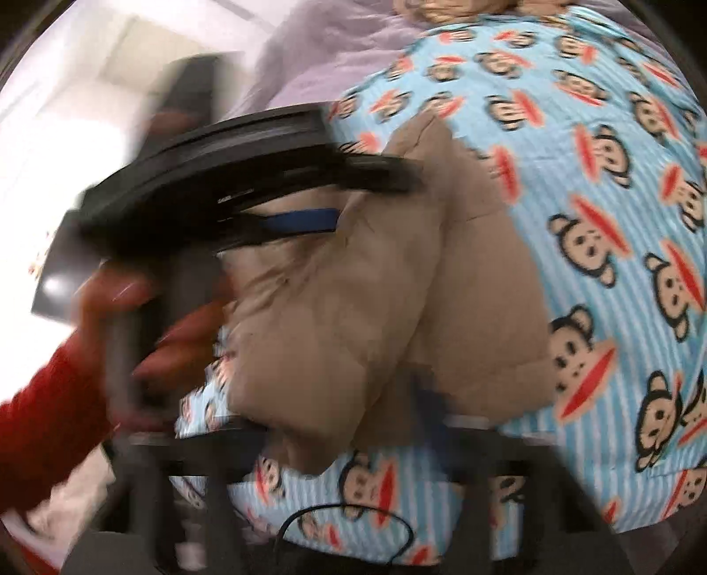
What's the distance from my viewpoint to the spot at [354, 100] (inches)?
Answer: approx. 16.8 in
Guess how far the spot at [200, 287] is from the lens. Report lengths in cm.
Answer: approx. 11.0 cm
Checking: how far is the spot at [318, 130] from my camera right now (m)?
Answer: approx. 0.079 m
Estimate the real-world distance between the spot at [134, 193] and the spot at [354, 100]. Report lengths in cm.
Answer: approx. 52.0 cm
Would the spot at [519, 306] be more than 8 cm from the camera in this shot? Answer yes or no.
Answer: yes
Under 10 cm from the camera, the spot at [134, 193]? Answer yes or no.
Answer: yes
